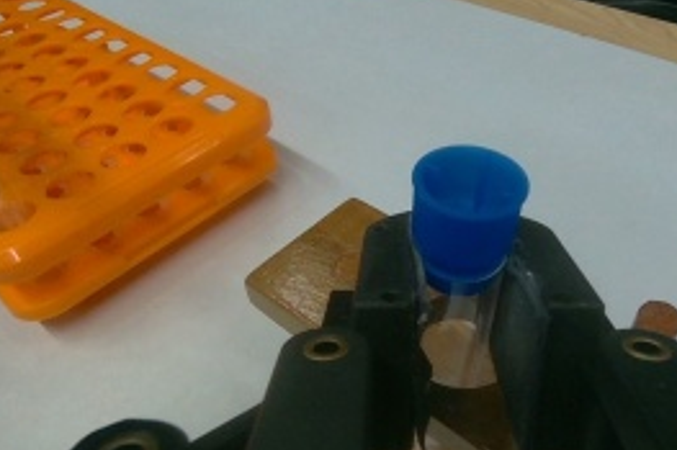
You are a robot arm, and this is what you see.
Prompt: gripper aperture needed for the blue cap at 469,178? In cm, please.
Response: Probably around 1.3cm.

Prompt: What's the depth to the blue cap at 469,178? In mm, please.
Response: Close to 72mm.

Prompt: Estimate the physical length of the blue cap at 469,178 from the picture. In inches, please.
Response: It's 0.8in long.

